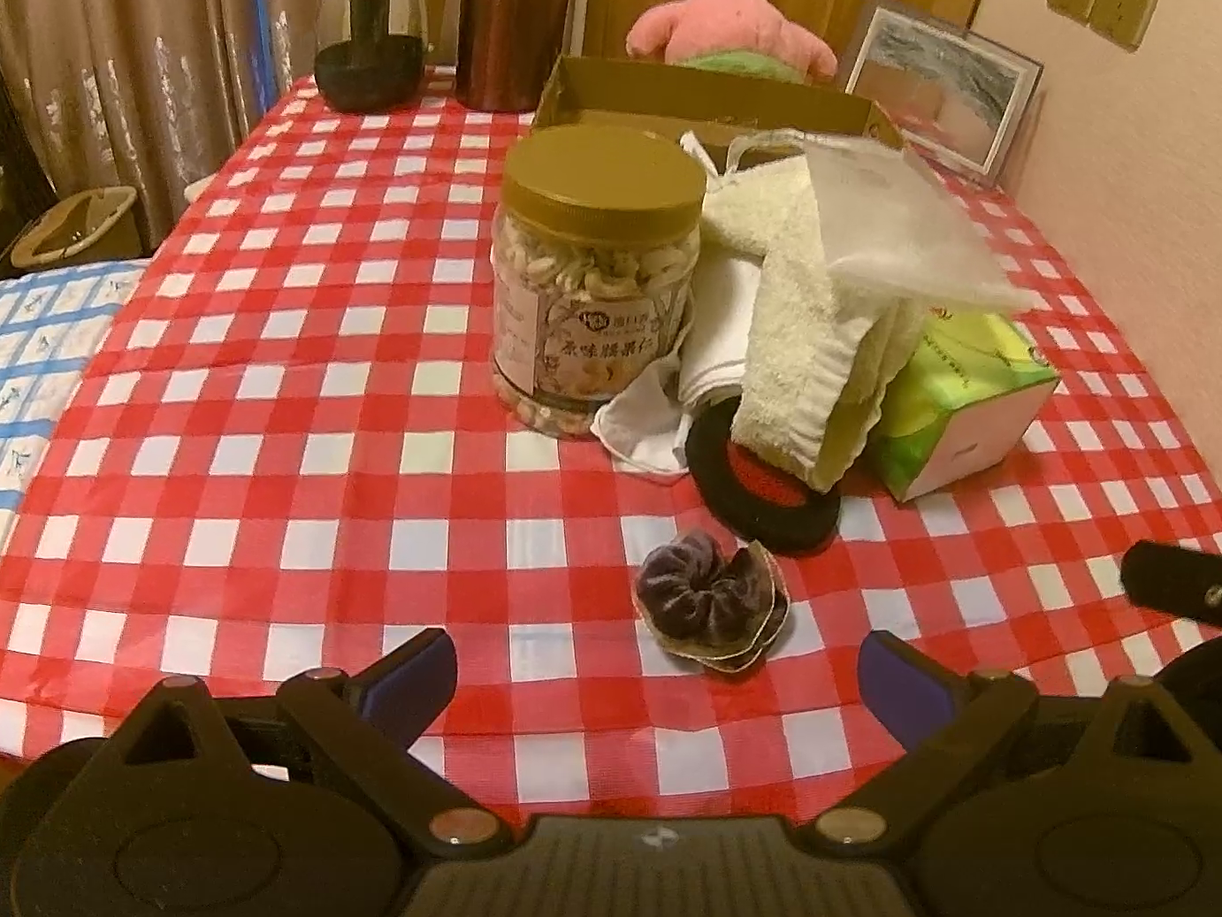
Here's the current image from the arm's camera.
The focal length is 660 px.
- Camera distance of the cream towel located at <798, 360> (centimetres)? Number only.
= 28.4
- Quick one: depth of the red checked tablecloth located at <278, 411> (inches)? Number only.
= 12.6
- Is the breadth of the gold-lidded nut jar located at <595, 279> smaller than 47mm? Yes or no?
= no
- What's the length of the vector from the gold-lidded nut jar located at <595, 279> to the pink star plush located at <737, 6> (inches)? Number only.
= 19.6
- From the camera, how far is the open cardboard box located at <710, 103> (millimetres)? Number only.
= 601
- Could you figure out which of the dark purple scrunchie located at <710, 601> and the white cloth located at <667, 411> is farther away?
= white cloth
